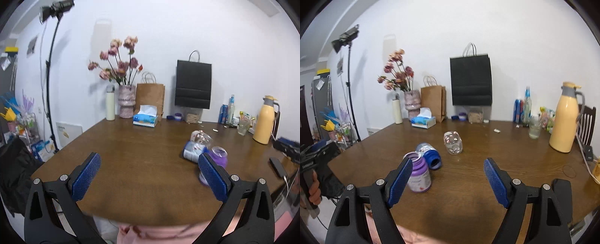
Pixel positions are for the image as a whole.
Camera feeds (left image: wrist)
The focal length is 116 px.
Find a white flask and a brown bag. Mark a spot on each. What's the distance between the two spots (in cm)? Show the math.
White flask: pixel (110, 105), depth ≈ 72.9 cm
Brown bag: pixel (150, 97), depth ≈ 80.6 cm
Gap across the image ≈ 26.6 cm
Depth gap = 80.6 - 72.9 = 7.7 cm
Straight-line distance = √(gap across the image² + depth gap²) = √(26.6² + 7.7²) = 27.7 cm
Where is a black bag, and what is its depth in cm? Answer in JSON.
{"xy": [193, 86], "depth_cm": 71.3}
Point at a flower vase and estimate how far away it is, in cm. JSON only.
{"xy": [126, 101], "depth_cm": 78.0}
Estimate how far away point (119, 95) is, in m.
0.781
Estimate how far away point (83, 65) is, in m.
0.835
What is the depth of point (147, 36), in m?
0.738
